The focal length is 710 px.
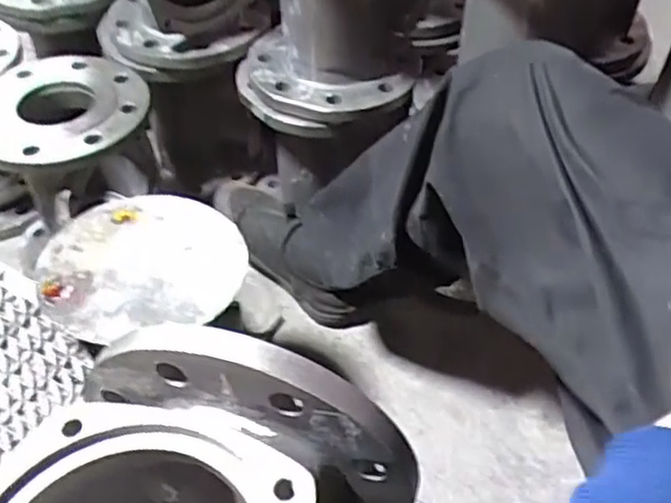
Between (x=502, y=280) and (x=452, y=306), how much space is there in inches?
15.13

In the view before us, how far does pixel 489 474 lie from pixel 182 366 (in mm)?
479

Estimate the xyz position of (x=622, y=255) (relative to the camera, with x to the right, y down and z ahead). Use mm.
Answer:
(165, 2, 406)

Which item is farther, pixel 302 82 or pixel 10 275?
pixel 302 82

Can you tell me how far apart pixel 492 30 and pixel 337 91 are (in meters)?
0.177

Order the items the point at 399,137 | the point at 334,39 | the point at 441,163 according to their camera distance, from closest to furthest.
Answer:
the point at 441,163, the point at 399,137, the point at 334,39

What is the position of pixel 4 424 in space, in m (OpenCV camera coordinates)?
(-0.248, 0.130, 0.529)

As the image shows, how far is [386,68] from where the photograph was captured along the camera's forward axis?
0.751 meters

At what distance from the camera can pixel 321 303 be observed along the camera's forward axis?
83.7 cm

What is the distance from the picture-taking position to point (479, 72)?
1.601 ft

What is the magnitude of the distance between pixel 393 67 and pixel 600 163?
378mm

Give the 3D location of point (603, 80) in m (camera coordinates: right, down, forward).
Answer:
(0.171, -0.109, 0.450)

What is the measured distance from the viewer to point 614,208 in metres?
0.412

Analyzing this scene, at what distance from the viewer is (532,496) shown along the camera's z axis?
0.718 m

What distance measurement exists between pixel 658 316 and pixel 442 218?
17.2 cm

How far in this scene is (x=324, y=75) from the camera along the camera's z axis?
29.88 inches

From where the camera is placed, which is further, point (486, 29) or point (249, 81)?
point (249, 81)

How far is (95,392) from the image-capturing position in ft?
1.308

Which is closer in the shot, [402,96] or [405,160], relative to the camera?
[405,160]

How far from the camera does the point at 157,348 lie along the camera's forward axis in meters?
0.344

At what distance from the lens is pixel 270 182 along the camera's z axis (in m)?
1.008

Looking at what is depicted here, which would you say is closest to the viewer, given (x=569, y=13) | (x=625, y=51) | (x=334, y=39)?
(x=569, y=13)

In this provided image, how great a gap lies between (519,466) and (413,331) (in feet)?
0.701
